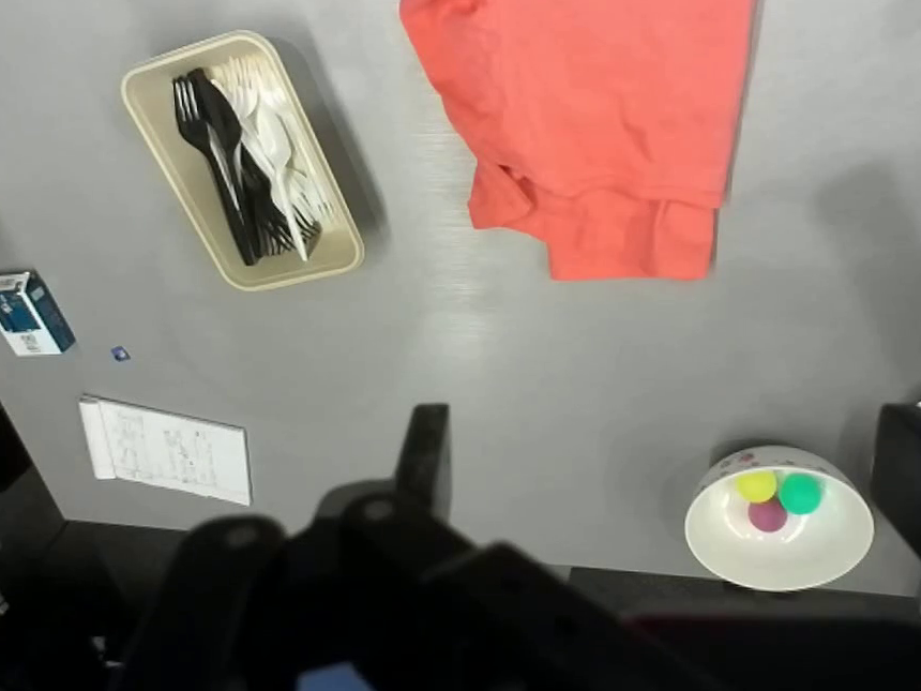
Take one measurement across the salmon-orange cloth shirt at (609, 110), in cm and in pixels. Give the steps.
True size ≈ 22.6 cm
Opposite edges: (446, 110), (738, 110)
Size in pixels = 738 - 446 = 292 px
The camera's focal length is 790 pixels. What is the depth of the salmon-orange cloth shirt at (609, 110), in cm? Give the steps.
Depth = focal length · true size / size in pixels = 790 · 22.6 / 292 = 61.1 cm
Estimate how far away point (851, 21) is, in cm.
57.3
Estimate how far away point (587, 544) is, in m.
0.947
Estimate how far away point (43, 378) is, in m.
0.936
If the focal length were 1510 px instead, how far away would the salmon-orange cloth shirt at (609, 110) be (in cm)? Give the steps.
Depth = focal length · true size / size in pixels = 1510 · 22.6 / 292 = 116.9 cm
